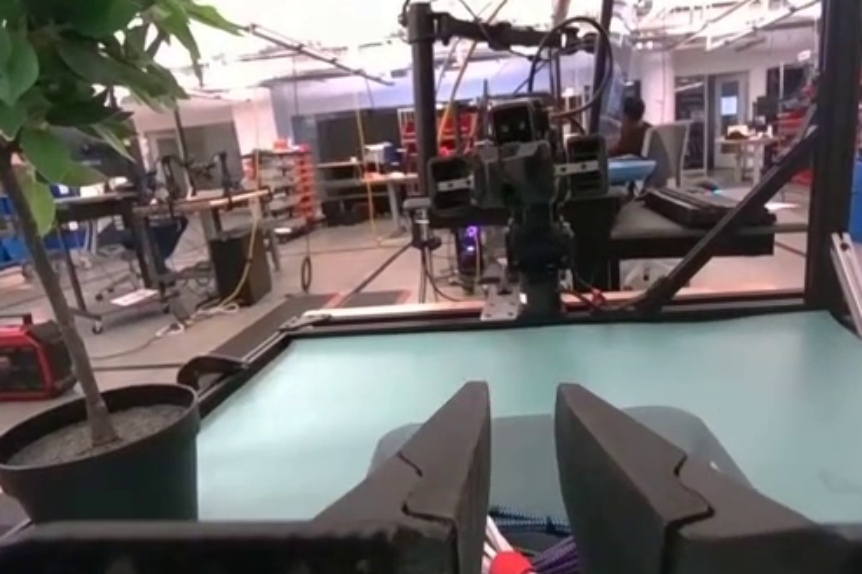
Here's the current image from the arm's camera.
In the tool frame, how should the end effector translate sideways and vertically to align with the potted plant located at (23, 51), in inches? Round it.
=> left: 9in / up: 3in
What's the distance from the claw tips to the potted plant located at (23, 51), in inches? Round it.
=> 12in
